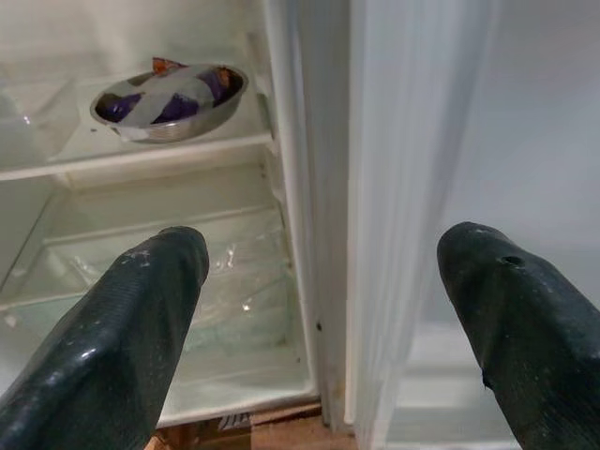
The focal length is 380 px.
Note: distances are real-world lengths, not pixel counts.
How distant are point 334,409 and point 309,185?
1.217 ft

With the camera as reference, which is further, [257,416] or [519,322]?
[257,416]

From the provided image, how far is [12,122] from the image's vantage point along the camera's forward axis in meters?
0.377

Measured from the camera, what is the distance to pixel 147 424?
0.228 ft

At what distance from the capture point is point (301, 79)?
20.2 centimetres

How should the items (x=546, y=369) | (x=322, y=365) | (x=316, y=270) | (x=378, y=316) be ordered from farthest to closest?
(x=322, y=365) > (x=316, y=270) > (x=378, y=316) > (x=546, y=369)

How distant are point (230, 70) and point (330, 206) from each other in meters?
0.231

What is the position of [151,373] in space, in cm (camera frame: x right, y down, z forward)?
(-2.8, 2.7, 6.9)

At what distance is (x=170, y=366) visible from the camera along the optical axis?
79 mm

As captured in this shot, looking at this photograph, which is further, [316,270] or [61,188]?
[61,188]

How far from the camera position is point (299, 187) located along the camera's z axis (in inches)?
9.94

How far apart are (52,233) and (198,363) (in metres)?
0.315

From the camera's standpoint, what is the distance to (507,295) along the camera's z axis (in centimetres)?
7.2

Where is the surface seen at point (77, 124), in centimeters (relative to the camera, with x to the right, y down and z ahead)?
(-23.9, -11.0, 39.6)

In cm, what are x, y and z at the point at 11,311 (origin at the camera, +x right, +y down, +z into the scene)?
(-37.1, 10.7, 47.7)

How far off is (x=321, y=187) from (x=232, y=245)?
12.36 inches

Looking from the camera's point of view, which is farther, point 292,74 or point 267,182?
point 267,182

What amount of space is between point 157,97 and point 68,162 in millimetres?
103

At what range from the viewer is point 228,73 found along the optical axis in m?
0.406

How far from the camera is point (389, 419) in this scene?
0.341m

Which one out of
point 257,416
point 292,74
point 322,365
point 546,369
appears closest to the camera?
point 546,369

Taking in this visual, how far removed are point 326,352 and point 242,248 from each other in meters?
0.191

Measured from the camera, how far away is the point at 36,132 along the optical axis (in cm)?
37.7
